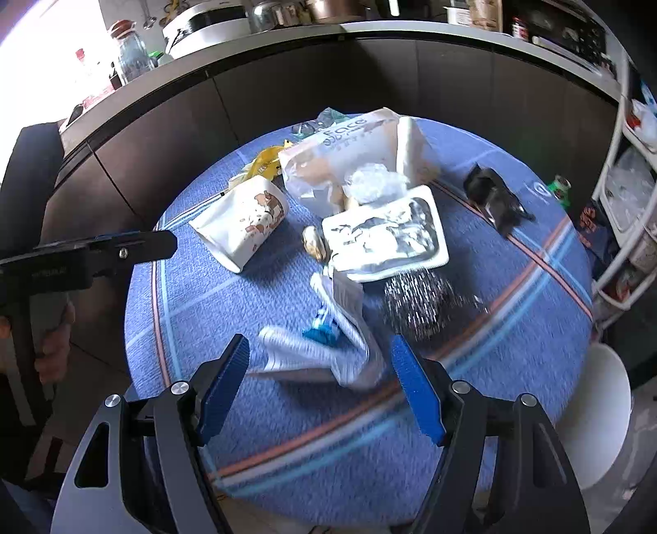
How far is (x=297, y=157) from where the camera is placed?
0.217 meters

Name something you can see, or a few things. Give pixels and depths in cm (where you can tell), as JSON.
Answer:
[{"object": "black packet", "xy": [492, 197], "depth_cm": 19.5}, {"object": "white stool", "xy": [591, 414]}, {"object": "black speckled wrapper", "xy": [419, 300], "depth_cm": 13.7}, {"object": "torn tissue bag", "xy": [349, 152], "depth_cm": 22.0}, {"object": "dark counter", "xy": [287, 81], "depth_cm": 63.2}, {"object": "foil tray", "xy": [386, 234], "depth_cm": 17.7}]

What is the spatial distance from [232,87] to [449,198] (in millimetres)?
618

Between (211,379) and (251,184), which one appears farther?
(251,184)

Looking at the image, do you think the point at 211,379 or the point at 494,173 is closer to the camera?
the point at 211,379

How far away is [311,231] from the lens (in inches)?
8.51

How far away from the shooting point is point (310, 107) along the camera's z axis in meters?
0.769

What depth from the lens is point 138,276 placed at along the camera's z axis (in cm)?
25.6

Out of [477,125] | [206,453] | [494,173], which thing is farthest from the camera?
[477,125]

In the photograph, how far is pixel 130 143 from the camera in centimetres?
35.8

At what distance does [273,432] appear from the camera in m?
0.138

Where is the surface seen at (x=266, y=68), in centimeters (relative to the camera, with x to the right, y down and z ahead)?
(-16.5, -61.6, 54.4)

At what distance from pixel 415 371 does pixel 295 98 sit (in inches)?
34.92

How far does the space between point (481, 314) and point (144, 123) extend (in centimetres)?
64.3

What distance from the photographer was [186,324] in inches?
7.87

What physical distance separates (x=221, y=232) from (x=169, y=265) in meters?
0.105

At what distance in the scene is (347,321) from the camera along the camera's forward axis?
0.432 ft

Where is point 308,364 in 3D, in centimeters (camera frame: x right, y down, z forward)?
(-0.7, 4.6, 12.5)
